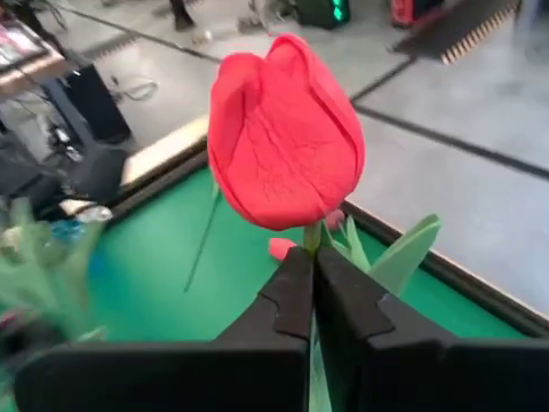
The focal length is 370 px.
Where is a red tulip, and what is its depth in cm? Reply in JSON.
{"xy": [286, 131], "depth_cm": 9.4}
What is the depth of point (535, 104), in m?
1.952
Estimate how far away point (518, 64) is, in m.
2.248
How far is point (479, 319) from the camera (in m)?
0.421
